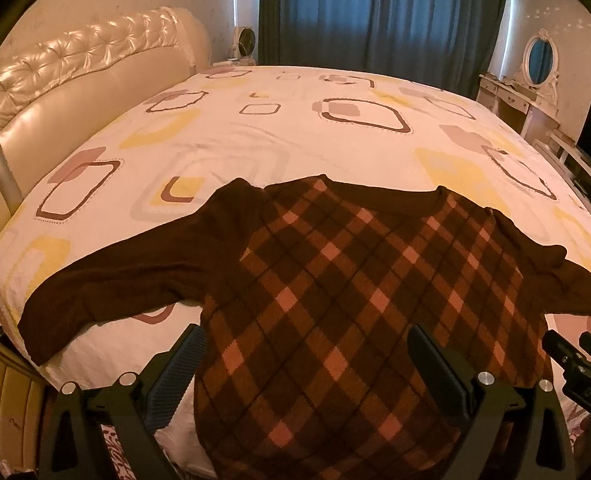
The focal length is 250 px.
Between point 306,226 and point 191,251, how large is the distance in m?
0.132

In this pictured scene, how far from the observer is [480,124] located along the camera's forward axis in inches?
28.13

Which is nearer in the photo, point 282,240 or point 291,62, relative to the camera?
point 282,240

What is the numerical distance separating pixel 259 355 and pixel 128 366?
0.440 feet

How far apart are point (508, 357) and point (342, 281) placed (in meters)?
0.201

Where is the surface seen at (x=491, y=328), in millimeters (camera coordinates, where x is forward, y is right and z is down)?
(187, 204, 89)

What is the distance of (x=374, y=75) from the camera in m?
1.188

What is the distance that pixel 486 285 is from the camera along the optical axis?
225 mm

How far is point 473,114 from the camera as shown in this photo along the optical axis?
83.4 cm

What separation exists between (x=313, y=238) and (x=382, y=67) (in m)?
2.934

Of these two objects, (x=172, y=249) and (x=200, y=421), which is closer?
(x=200, y=421)

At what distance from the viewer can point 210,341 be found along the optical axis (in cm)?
18.8

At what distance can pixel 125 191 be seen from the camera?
1.213ft

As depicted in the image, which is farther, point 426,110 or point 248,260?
point 426,110

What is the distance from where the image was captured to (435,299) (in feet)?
0.712

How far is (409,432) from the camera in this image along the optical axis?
5.29 inches

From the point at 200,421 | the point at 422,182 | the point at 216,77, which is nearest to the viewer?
the point at 200,421

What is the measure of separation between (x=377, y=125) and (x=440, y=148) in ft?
0.531

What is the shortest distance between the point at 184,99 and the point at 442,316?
1.032 meters

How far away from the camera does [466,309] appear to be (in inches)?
8.11

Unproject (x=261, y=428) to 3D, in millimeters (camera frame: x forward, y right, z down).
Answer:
(146, -28, 141)

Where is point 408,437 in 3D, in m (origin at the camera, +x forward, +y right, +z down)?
(0.132, 0.087, 0.153)

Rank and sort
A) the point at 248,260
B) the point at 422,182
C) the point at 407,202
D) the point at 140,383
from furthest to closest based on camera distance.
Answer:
the point at 422,182 → the point at 407,202 → the point at 248,260 → the point at 140,383
